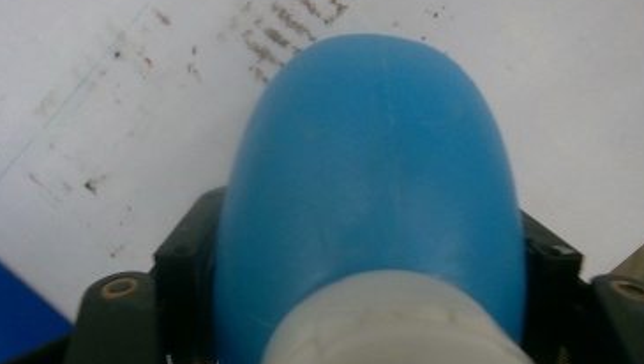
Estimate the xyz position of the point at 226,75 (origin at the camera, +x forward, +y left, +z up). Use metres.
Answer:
(0.209, 0.052, 0.058)

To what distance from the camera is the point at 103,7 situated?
0.657 ft

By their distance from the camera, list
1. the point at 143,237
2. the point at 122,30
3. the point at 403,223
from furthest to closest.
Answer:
the point at 143,237 → the point at 122,30 → the point at 403,223

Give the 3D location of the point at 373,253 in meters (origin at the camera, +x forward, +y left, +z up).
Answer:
(0.068, -0.009, -0.013)

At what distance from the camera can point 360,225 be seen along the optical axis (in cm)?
7.0

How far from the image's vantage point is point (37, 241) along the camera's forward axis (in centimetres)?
22.1

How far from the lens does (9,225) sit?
0.22m

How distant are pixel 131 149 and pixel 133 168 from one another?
0.01 metres

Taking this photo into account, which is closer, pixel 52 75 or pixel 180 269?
pixel 180 269

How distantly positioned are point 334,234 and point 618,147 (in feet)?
0.76

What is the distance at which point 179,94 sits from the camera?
21.0 cm

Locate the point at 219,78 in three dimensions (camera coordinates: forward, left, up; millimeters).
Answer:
(209, 56, 57)

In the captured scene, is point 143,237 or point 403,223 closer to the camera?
point 403,223

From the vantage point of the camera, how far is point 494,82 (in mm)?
216

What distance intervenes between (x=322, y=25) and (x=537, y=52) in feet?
0.39

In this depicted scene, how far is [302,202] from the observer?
0.07 m

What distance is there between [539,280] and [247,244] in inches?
2.35

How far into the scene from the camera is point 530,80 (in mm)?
216

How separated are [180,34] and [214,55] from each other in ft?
0.07

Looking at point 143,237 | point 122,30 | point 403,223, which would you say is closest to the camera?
point 403,223

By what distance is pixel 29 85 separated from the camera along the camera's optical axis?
0.21 metres

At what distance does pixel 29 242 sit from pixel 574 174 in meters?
0.32

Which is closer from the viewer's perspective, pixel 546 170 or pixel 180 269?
pixel 180 269
